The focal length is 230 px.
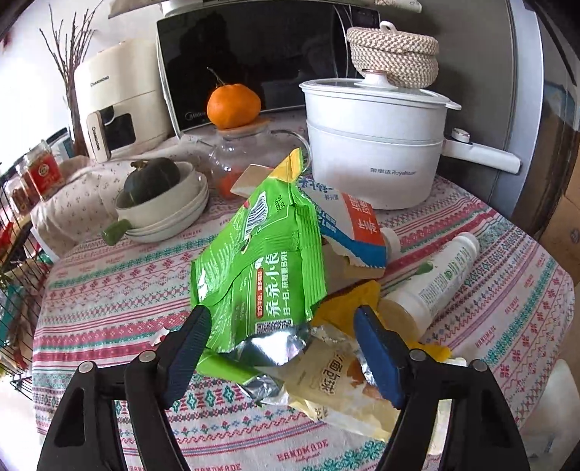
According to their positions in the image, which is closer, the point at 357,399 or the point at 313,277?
the point at 313,277

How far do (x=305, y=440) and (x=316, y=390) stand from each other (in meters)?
0.05

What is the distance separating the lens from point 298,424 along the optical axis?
0.14 meters

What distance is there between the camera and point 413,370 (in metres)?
0.06

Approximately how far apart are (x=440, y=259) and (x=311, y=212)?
0.16 meters

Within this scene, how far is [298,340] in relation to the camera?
0.317 feet

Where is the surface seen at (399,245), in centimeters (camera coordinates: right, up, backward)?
(11.8, -1.0, -23.2)

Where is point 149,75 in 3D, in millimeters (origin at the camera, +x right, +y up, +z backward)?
(-298, 353, -349)

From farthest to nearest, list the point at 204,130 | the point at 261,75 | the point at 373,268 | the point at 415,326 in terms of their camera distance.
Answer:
the point at 204,130 → the point at 261,75 → the point at 373,268 → the point at 415,326

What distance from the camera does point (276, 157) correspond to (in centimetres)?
35.4

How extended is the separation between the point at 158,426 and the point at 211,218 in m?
0.33

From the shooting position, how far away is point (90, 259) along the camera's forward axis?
0.30 metres

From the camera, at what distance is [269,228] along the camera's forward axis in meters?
0.13

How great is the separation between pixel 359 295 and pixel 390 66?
32.9 centimetres

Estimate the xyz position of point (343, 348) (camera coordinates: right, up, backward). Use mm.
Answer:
(42, -88, -164)

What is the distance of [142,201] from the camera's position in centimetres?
29.1

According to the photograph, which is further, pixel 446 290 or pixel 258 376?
pixel 446 290

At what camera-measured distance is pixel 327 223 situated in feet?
0.60

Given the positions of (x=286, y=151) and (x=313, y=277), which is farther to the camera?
(x=286, y=151)

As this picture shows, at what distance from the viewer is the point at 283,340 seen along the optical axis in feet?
0.32

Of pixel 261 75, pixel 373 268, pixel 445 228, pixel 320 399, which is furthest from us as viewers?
pixel 261 75

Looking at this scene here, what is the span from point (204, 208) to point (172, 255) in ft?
0.34

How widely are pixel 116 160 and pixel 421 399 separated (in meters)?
0.57
